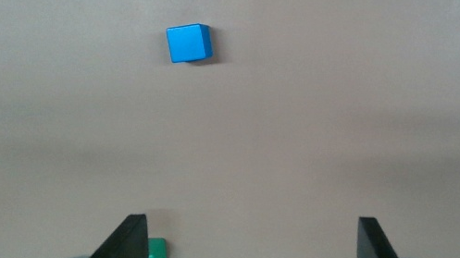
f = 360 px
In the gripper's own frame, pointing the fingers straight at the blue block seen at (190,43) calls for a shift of 112 millimeters left and 94 millimeters up.
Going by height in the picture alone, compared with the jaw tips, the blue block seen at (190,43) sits higher.
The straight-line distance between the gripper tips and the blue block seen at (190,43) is 381 millimeters.
